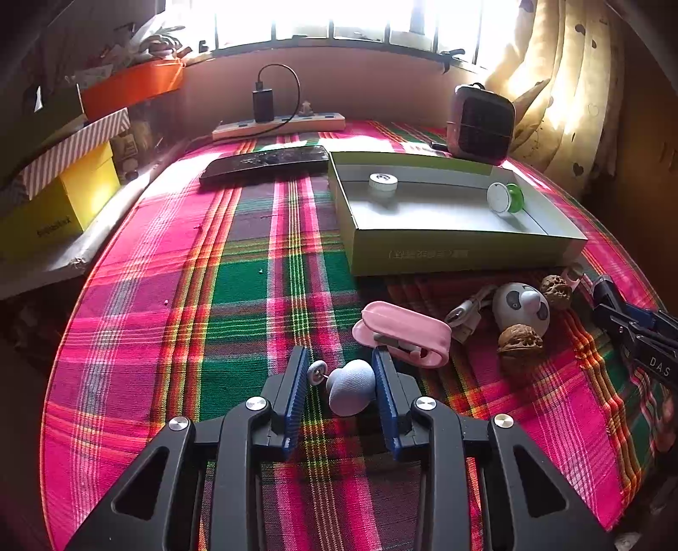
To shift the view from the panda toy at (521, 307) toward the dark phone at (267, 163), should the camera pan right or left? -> Left
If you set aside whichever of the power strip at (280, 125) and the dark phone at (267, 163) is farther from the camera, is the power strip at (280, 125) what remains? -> No
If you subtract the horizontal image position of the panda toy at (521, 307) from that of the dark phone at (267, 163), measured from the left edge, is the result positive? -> No
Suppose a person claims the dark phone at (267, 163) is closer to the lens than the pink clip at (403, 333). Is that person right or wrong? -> Wrong
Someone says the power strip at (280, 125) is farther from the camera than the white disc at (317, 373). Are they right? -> Yes
